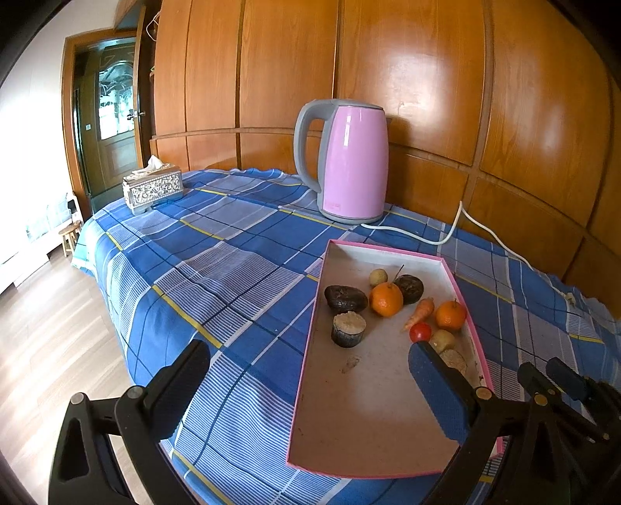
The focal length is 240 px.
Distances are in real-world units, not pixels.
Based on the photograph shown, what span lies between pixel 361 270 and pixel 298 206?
265 mm

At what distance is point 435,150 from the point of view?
46.6 cm

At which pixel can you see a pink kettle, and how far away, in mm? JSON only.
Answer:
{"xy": [351, 163], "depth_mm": 407}

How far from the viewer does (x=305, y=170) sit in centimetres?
44.1

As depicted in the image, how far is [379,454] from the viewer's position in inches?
5.86

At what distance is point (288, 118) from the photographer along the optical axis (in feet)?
2.07

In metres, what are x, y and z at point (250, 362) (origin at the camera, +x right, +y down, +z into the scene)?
(-0.058, 0.091, 0.221)

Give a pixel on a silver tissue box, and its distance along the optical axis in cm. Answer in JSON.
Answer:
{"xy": [152, 187], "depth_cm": 51.8}

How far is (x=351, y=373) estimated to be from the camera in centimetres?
21.5

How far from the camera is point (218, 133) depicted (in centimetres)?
79.4

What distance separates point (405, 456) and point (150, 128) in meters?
2.28

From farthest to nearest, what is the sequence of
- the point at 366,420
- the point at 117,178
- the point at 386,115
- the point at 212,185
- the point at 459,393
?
the point at 117,178
the point at 212,185
the point at 386,115
the point at 366,420
the point at 459,393

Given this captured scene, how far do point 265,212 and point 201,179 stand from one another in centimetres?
42.0

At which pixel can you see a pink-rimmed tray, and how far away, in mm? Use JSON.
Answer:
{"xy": [311, 342], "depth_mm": 224}

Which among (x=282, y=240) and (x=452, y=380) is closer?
(x=452, y=380)

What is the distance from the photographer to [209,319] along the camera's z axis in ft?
0.85

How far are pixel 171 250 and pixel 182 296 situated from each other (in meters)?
0.14

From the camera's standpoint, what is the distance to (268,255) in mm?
379

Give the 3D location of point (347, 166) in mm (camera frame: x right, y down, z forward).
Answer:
(72, -195, 411)

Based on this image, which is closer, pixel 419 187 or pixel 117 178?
pixel 419 187
